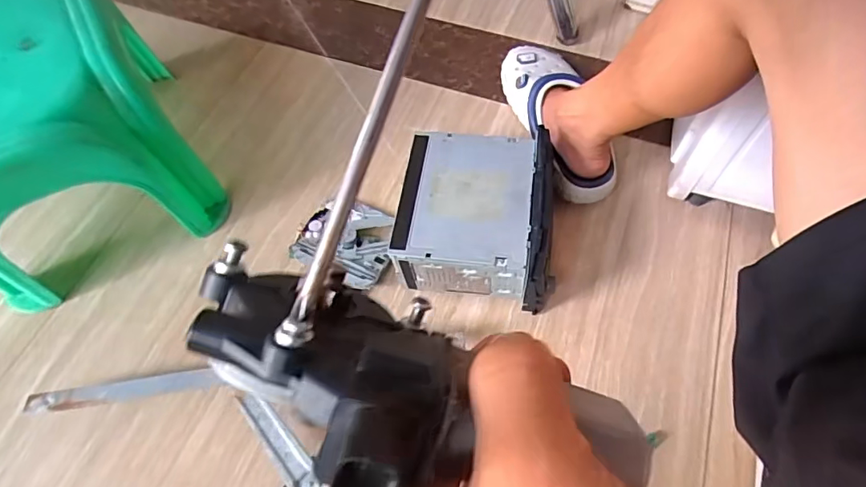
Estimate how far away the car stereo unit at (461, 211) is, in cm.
64.7
